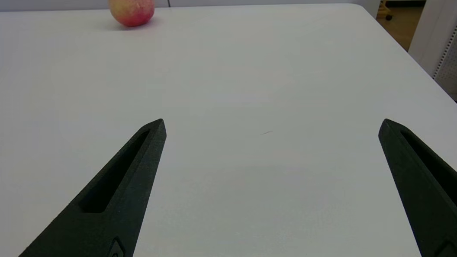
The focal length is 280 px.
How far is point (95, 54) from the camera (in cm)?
45.3
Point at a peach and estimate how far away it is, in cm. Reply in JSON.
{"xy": [131, 3], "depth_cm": 49.7}
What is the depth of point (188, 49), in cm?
46.2
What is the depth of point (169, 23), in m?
0.556
